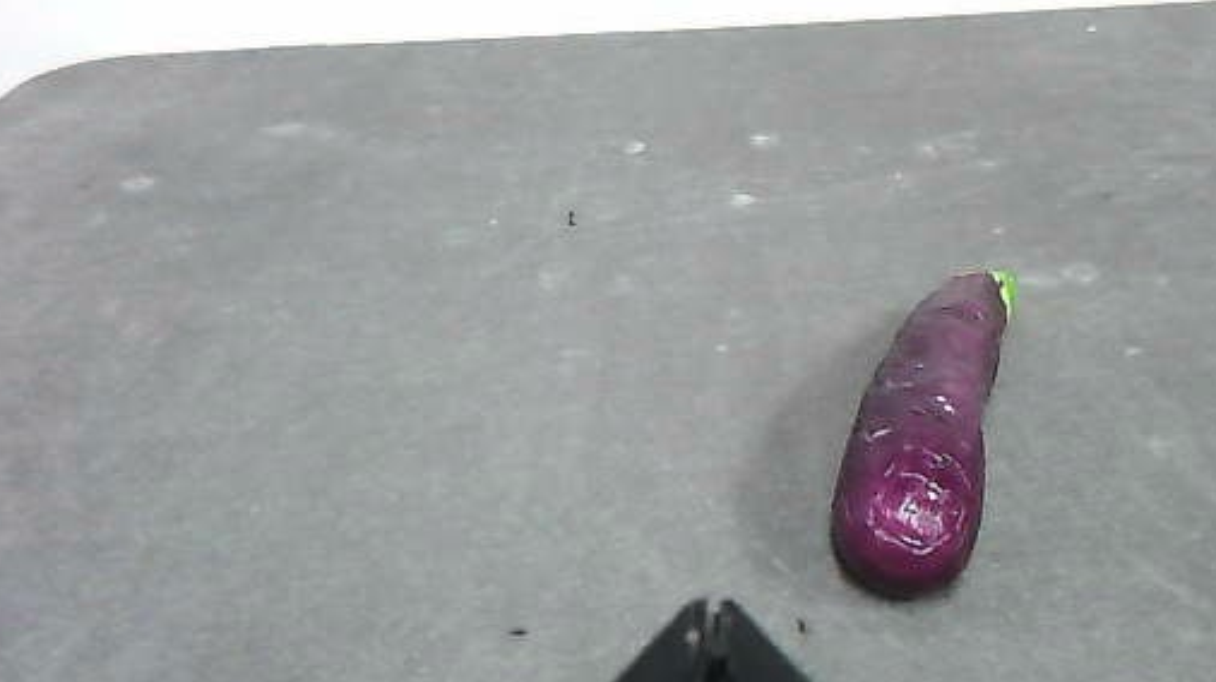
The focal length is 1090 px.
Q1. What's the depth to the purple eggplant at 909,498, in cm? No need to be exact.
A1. 27 centimeters

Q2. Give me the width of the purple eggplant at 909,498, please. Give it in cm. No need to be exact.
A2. 3 centimeters

